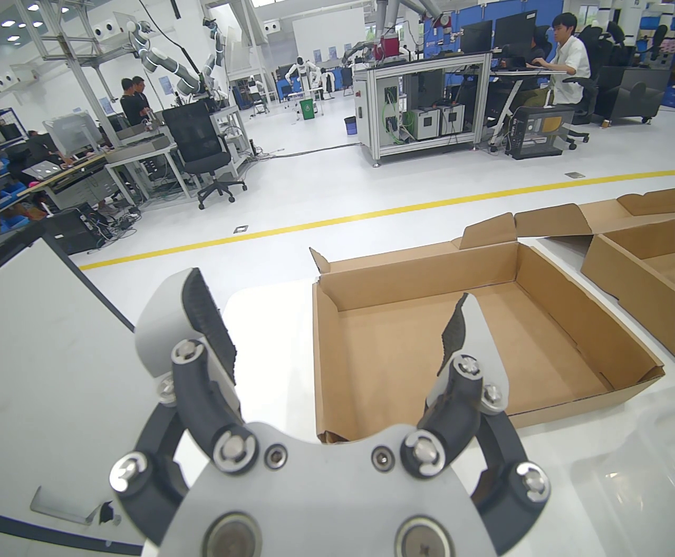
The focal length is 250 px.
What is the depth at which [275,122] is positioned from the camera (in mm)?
5457

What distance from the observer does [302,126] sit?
15.896 feet

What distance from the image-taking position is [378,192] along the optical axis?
2406 mm

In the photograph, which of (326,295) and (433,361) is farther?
(326,295)

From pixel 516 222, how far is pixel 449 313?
1.080 feet

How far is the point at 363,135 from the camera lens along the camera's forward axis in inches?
119.08

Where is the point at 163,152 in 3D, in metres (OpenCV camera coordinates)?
(-1.878, -1.471, 2.771)

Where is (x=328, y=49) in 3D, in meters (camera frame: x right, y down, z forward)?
(0.001, -4.998, 5.196)

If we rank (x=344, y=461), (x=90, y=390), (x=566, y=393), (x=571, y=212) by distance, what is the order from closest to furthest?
(x=344, y=461) → (x=566, y=393) → (x=571, y=212) → (x=90, y=390)

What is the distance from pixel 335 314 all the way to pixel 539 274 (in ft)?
0.97

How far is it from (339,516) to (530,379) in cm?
32.9

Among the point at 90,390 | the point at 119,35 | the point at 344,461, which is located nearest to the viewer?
the point at 344,461

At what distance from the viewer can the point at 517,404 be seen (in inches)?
10.22

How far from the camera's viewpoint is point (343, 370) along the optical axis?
1.029 ft

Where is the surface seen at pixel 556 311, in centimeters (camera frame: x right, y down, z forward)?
(30.3, 4.0, 31.9)

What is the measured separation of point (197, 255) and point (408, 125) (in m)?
2.69

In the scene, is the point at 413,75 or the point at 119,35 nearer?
the point at 413,75

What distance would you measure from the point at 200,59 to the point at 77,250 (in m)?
3.67

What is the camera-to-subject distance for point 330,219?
2.18 m

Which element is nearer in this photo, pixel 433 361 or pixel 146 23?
pixel 433 361

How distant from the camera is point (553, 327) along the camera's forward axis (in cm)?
31.8

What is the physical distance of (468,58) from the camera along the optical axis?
2.30 meters

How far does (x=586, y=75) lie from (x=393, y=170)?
2073 mm
